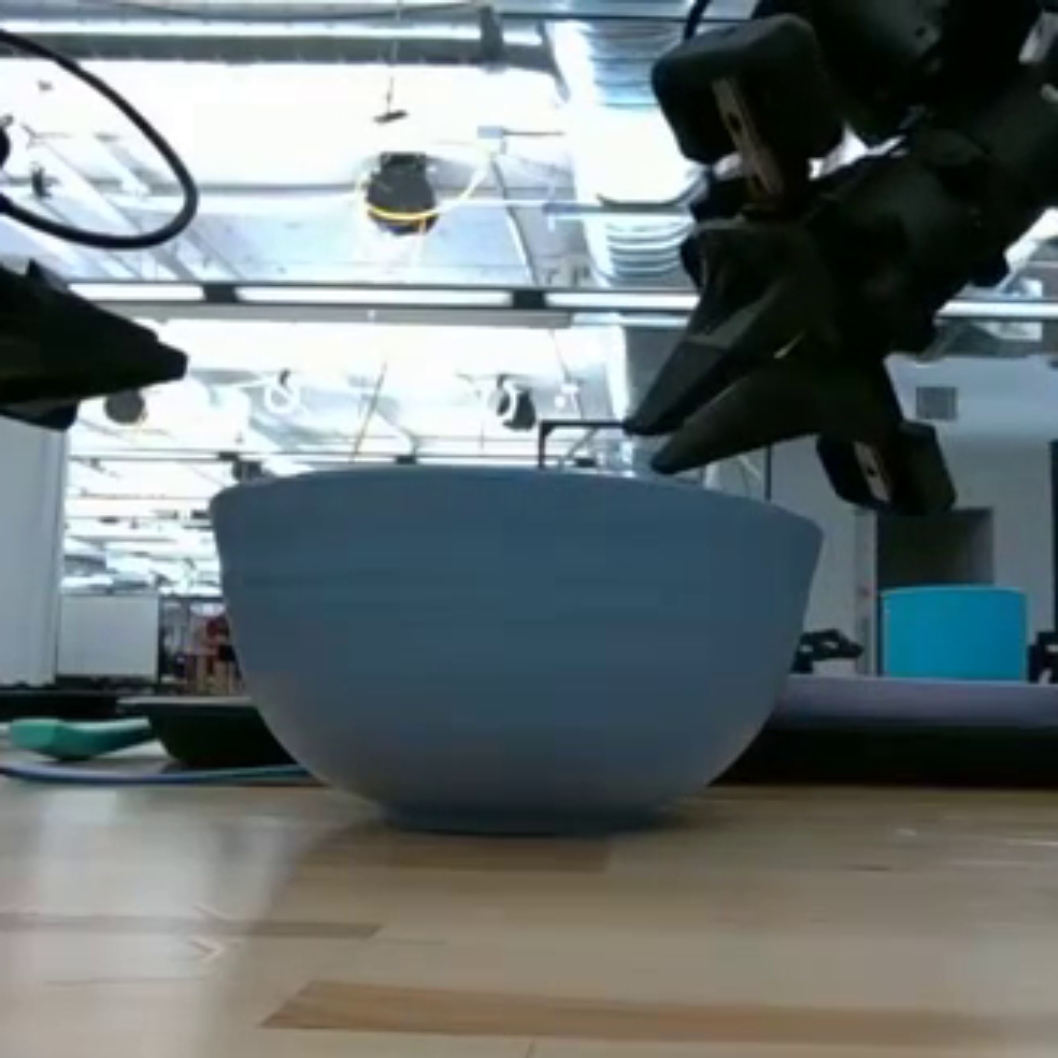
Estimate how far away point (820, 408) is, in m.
0.355
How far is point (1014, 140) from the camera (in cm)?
37.1
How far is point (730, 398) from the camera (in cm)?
37.2
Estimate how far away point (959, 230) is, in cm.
36.2
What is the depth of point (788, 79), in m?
0.301
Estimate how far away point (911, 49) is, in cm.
38.1
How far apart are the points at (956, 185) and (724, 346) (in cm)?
10.3
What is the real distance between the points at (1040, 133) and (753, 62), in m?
0.132
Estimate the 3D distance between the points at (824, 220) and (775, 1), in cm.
12.1
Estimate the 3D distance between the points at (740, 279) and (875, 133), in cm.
11.7
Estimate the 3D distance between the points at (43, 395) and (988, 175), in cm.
36.3
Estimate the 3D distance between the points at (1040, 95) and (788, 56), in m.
0.131
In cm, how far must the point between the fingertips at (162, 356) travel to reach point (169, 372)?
1.3
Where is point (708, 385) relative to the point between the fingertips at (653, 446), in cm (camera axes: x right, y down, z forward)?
1.8, -1.8, -1.1
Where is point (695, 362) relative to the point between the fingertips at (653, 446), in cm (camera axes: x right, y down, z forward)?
1.4, -2.6, -0.7
